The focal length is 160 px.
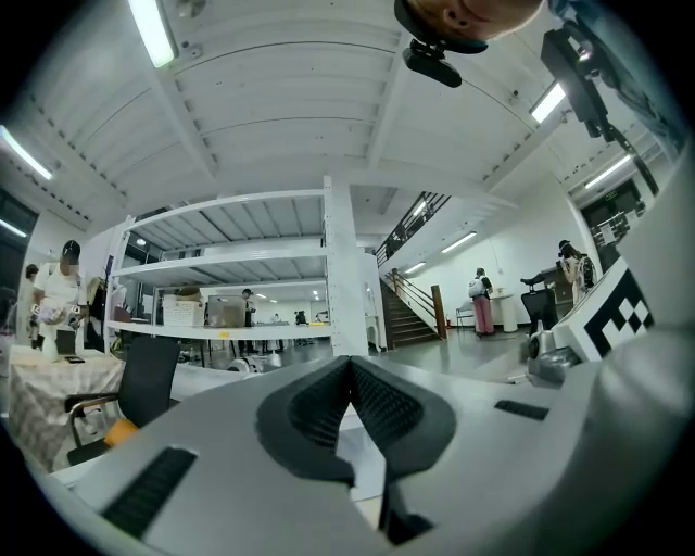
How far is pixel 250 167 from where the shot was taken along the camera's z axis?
1520 millimetres

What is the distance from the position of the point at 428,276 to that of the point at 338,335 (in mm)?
5069

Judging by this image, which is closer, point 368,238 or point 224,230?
point 224,230

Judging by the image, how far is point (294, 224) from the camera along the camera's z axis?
1301mm

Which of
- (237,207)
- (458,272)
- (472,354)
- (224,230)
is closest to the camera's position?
(237,207)

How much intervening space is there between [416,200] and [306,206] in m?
4.37

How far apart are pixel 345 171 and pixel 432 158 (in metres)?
1.17

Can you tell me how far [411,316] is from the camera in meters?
4.00

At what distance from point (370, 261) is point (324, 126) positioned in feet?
8.88

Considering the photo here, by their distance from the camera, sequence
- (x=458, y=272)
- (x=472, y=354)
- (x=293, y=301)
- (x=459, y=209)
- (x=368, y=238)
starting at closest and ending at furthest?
(x=472, y=354) < (x=459, y=209) < (x=458, y=272) < (x=293, y=301) < (x=368, y=238)

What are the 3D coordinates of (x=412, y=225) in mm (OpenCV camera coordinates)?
(1930, -1608, 4615)

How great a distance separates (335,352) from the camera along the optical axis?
0.74 m

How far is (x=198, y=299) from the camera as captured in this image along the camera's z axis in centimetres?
109.6

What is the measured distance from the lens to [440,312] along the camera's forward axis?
3407 mm

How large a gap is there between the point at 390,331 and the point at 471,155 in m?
3.26

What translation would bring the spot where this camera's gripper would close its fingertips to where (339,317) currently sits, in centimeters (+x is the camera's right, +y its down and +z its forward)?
(-4.9, 13.8, 68.3)

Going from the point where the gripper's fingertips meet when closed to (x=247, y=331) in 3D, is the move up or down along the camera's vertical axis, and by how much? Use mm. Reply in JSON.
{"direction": "down", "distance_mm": 209}

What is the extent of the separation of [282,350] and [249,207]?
3.77 meters

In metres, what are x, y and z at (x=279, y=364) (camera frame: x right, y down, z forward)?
(-1.202, 1.514, 2.588)

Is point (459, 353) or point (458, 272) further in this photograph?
point (458, 272)

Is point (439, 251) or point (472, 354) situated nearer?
point (472, 354)

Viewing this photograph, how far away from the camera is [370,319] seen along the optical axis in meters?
3.27

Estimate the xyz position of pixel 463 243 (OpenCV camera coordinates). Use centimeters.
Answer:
(302.0, -91.9, 374.2)

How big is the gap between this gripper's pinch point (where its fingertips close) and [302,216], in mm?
1276

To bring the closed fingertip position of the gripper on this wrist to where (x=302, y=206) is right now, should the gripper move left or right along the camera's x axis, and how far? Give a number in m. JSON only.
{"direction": "left", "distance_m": 0.331}

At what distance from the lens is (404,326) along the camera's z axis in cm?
373.4

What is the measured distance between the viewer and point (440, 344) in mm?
2772
